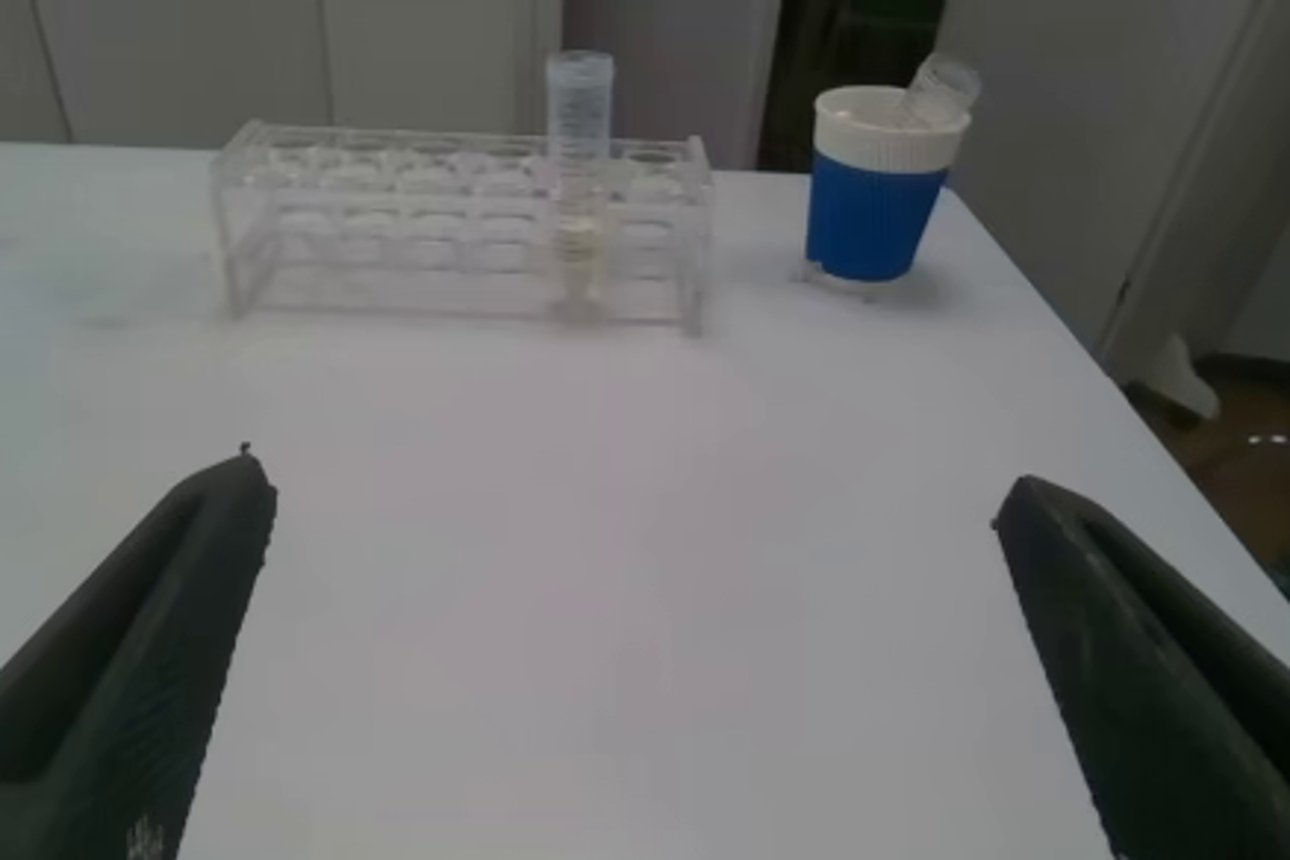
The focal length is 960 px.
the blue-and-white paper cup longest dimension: 10.2 cm
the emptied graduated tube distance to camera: 42.6 cm
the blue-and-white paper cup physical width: 6.5 cm
